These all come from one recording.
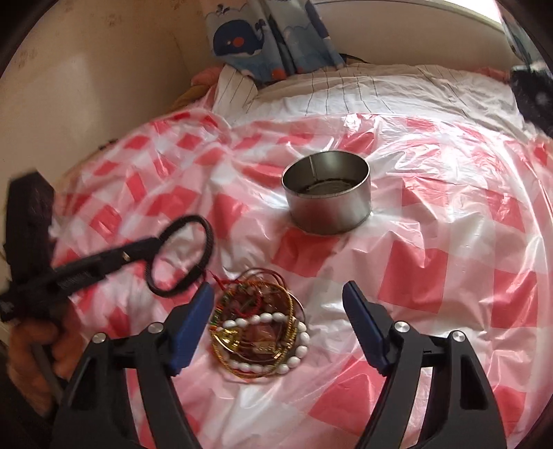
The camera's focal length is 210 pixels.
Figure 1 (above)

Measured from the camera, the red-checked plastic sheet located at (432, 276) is 13.5 cm away.
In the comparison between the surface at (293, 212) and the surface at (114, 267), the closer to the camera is the surface at (114, 267).
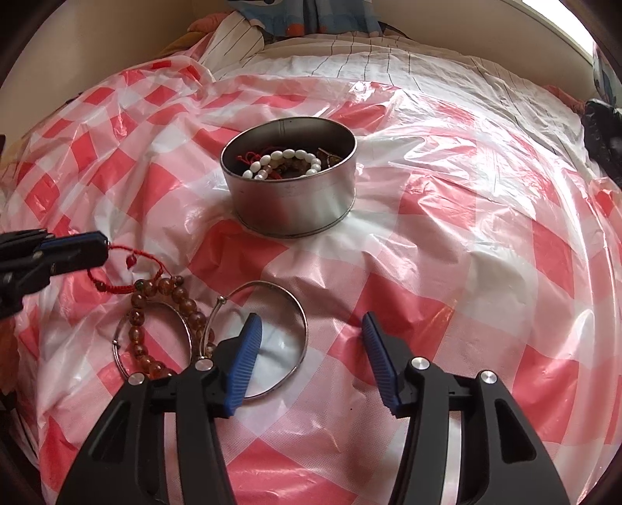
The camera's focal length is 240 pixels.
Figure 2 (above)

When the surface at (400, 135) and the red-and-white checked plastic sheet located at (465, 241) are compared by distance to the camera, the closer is the red-and-white checked plastic sheet located at (465, 241).
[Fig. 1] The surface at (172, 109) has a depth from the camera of 70.2 cm.
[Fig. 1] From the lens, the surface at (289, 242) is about 21.1 cm away.
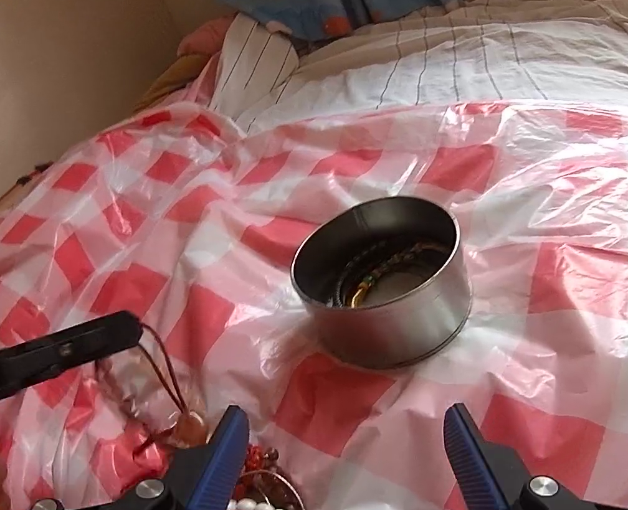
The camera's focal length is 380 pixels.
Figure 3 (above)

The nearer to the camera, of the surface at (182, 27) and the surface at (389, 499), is the surface at (389, 499).
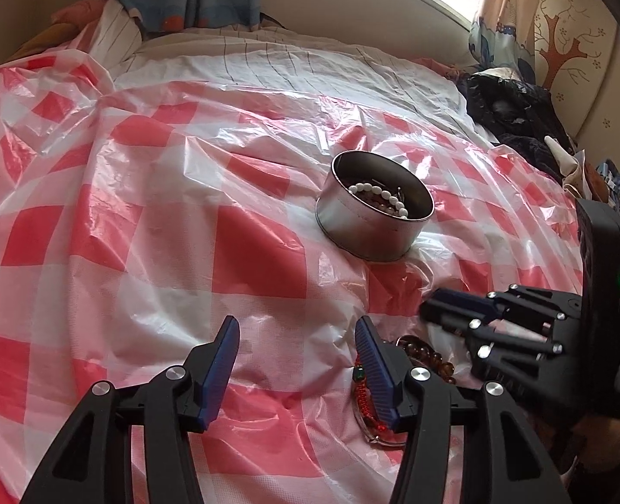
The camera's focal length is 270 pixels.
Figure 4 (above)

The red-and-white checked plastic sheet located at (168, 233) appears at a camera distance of 14.7 cm.
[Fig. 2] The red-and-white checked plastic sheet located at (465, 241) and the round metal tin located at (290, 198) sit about 11.1 cm from each other.
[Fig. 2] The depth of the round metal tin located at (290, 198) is 13.6 cm.
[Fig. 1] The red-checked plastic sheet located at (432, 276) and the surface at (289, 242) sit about 13.8 cm from each other.
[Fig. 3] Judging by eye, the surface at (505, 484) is 6.7 cm from the camera.
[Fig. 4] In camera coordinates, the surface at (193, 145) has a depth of 18.3 cm.
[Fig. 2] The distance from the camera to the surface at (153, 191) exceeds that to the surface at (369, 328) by 5.6 cm.
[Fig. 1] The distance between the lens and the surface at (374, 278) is 15.9 cm.
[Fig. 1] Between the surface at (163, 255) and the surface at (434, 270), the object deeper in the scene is the surface at (163, 255).
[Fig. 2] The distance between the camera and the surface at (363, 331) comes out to 11.3 cm.
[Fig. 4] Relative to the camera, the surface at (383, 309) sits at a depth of 18.0 cm.
